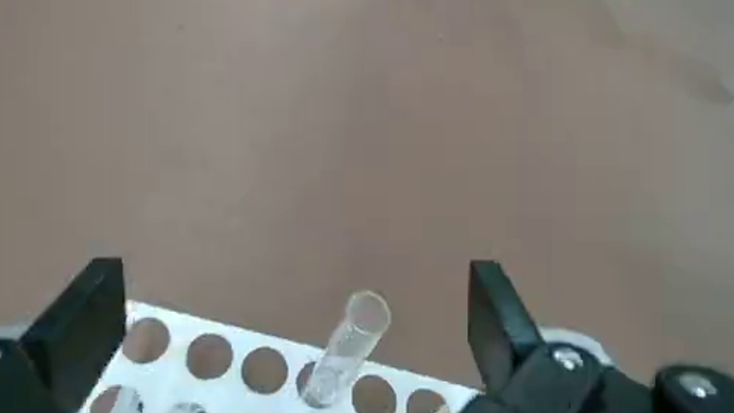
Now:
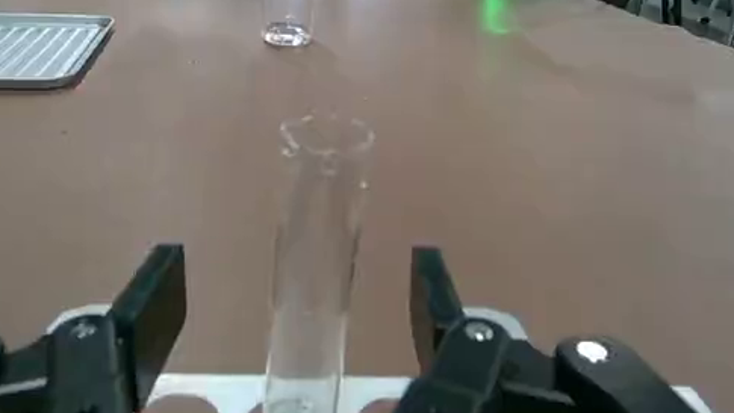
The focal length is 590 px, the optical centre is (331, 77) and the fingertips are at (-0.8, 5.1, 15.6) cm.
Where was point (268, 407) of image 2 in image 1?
[316, 369]
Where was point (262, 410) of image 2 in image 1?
[310, 369]
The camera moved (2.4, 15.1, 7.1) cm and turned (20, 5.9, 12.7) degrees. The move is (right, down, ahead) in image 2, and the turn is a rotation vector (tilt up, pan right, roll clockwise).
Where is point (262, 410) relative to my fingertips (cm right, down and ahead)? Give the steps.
Same point in image 1: (310, 369)
Lens distortion: small
Without the rotation = (310, 369) rotated by (-20, -5.9, -12.7) degrees = (345, 699)
Shift in y = 699 - 410 = 289 px
Pixels from centre = 699 - 77 = 622 px
Depth = (focal length * move down - pixels from centre * move ahead) / shift = (590 * 15.1 - 622 * 7.1) / 289 = (8909 - 4416.2) / 289 = 4492.8 / 289 = 15.5 cm
Right of the camera ~ -1.8 cm
Down from the camera ~ 8.9 cm
Offset = (right, down, depth) - fingertips = (-1.8, 8.9, 15.5) - (-0.8, 5.1, 15.6) = (-1.0, 3.8, -0.1) cm
Between the fingers? no
